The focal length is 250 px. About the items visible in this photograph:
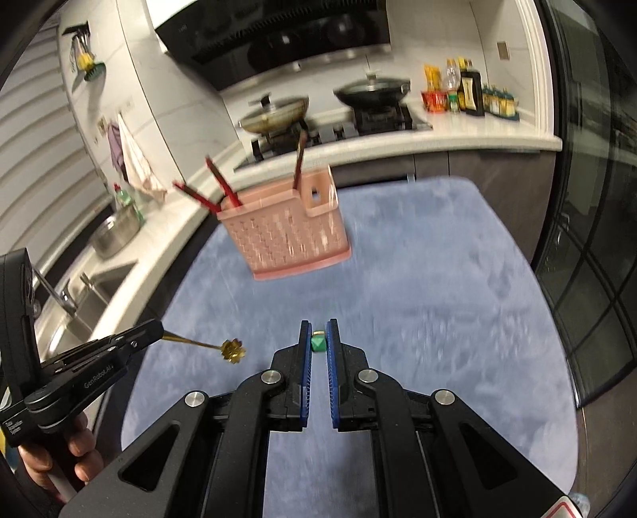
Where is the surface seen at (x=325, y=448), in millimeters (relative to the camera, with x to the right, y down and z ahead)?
(6, 199, 220)

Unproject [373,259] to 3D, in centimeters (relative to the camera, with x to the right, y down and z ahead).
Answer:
(8.9, -1.4, 40.7)

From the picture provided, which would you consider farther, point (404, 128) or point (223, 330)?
point (404, 128)

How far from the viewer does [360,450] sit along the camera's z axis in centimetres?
20.8

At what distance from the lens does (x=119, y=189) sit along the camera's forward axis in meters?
0.797

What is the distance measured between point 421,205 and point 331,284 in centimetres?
26.3

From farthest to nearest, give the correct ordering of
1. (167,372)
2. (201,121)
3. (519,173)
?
(201,121), (519,173), (167,372)

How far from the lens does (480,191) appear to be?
0.727 m

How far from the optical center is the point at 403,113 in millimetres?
785

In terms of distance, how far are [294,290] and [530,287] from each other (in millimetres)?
384

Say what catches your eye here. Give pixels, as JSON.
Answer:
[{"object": "gold pick", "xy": [233, 351]}]

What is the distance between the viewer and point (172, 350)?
1.258 ft

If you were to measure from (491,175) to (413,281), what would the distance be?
667 mm

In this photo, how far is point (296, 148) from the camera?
85.3cm

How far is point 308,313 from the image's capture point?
1.200 ft

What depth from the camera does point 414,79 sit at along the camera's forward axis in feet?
2.995

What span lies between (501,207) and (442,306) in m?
0.761

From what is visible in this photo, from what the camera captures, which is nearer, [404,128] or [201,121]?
[404,128]
